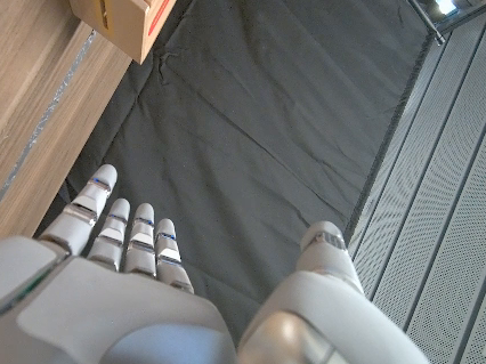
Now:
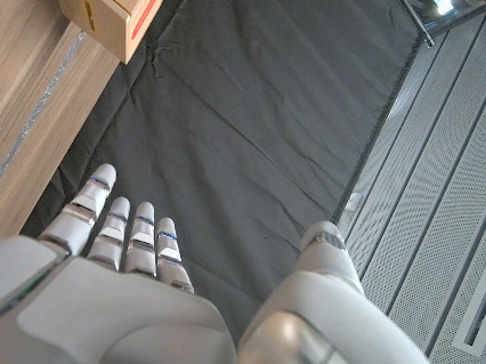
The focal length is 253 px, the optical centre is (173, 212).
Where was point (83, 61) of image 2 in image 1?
[92, 66]
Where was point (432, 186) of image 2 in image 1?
[447, 187]
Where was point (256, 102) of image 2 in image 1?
[266, 105]
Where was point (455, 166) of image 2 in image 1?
[470, 165]
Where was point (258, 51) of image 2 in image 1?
[266, 55]
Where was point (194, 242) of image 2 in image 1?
[206, 250]
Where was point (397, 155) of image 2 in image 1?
[407, 156]
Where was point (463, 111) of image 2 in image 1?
[474, 109]
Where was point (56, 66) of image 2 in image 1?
[65, 70]
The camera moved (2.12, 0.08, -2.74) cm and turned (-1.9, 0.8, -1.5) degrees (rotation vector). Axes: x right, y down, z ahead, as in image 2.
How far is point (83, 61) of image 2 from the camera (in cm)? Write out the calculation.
Same point in image 1: (92, 66)
Lens distortion: small, but non-square pixels can throw off triangulation
Estimated depth ≈ 42.7 cm
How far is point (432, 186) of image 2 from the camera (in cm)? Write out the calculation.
Same point in image 1: (447, 187)
Lens distortion: small
With the camera's turn undone = (447, 187) rotated by (1.9, -0.8, 1.5) degrees = (441, 186)
Disparity in x = 441 − 432 = 9 px, too small to triangulate
Estimated depth ≈ 145.2 cm
